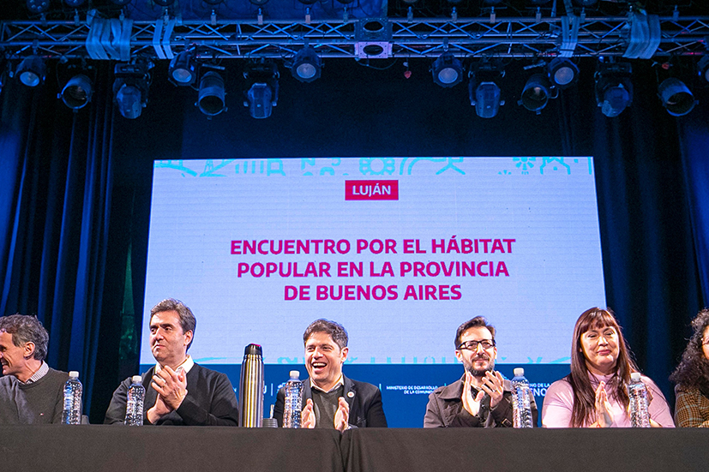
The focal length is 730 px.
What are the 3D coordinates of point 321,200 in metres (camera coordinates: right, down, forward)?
(-0.21, -0.23, 4.76)

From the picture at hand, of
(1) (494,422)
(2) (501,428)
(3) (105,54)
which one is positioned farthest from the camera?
(3) (105,54)

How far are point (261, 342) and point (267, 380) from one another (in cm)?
24

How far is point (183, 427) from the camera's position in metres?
1.50

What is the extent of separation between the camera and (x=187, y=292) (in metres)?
4.57

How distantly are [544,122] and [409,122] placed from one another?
0.93m

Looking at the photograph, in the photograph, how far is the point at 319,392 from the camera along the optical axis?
286cm

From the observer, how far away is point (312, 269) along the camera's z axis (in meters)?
4.62

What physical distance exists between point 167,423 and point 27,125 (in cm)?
320

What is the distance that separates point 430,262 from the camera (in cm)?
463

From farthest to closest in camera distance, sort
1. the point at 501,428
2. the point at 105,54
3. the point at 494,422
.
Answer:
the point at 105,54, the point at 494,422, the point at 501,428

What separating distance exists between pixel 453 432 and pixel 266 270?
3.23m

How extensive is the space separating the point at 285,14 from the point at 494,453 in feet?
11.6

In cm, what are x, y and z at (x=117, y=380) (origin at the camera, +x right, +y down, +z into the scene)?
(-154, 94, 466)

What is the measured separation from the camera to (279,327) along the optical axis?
14.7 feet

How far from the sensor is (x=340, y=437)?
1487mm

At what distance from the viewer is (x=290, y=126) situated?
5114mm

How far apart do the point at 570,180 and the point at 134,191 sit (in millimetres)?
2927

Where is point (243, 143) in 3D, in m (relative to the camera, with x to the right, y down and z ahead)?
(-0.77, -0.64, 5.06)

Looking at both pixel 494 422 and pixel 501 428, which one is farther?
pixel 494 422

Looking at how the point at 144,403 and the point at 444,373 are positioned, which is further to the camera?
the point at 444,373

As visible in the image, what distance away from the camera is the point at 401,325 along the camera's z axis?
451 centimetres

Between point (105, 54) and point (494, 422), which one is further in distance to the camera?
point (105, 54)
